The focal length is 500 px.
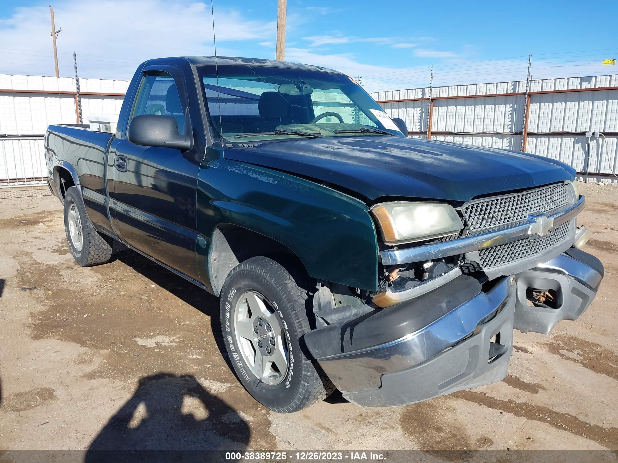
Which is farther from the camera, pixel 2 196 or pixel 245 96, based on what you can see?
pixel 2 196

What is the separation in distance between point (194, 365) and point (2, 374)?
1.24m

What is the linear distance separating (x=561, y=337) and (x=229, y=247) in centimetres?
266

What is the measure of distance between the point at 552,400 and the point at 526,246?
3.56 feet

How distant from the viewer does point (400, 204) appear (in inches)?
85.6

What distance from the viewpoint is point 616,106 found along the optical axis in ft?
40.3

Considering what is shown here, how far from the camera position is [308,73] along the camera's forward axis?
3928 mm

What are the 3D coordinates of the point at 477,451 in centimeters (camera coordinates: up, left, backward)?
(-113, -86, -257)

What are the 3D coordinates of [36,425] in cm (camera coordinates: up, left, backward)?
(-107, 150, -277)

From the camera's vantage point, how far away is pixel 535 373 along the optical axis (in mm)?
3365

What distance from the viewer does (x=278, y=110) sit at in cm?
352

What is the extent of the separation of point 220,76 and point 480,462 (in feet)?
9.27

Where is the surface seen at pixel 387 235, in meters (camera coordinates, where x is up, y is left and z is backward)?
(-0.02, -0.33, -2.10)

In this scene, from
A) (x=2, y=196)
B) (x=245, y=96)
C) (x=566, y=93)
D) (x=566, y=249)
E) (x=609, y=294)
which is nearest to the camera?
(x=566, y=249)

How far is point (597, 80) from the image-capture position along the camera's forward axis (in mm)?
12516

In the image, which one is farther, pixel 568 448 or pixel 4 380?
pixel 4 380

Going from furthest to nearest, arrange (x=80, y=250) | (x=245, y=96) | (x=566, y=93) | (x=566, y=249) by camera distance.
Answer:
(x=566, y=93)
(x=80, y=250)
(x=245, y=96)
(x=566, y=249)

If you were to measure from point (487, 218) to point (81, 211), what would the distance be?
4166 mm

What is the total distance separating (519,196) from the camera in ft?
8.30

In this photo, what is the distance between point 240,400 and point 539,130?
13.2 meters

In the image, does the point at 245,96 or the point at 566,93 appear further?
the point at 566,93

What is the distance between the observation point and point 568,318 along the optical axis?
10.3 feet

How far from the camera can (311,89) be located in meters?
3.80
